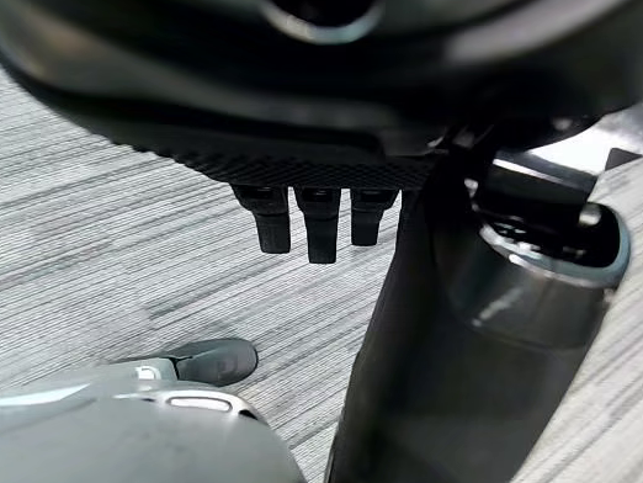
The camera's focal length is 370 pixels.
Relative to the camera, point x=377, y=169 sits at a depth of 3 inches.
Measured in 3D, the distance from point x=377, y=169 to point x=296, y=297 is 20 inches.
The range from the camera to point x=413, y=424 is 3 inches.
Point x=9, y=454 is at a depth of 6 inches.
Measured in 3D, the distance from point x=323, y=157 to point x=9, y=454 is 6 inches.
Point x=20, y=433 sits 6 inches from the camera.
The camera sees point x=296, y=297 at a depth of 23 inches.
From where the picture was taken, point x=394, y=154 is about 3 inches away.
